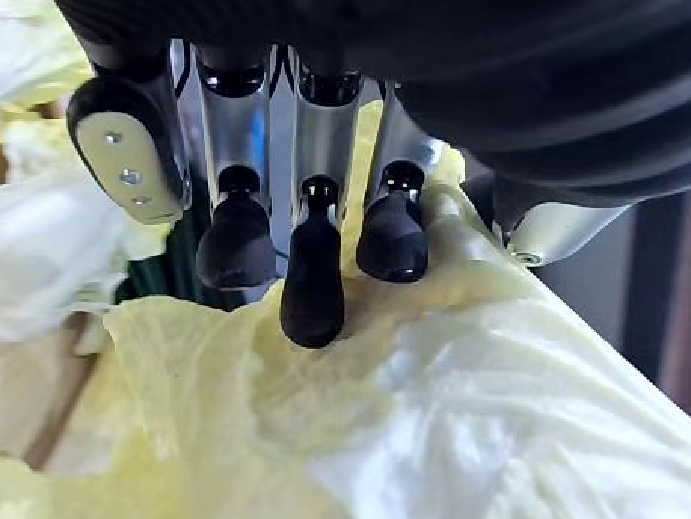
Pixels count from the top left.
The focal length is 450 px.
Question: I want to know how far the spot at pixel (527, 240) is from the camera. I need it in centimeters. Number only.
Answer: 10.6

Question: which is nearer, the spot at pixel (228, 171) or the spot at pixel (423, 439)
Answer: spot at pixel (423, 439)

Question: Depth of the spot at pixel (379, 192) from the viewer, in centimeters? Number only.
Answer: 12.6

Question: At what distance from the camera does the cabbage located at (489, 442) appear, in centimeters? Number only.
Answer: 8.0

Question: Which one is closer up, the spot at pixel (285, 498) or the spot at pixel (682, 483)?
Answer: spot at pixel (682, 483)

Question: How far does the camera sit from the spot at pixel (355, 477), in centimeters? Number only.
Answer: 9.1

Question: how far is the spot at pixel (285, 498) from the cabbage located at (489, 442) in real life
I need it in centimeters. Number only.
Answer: 5.0

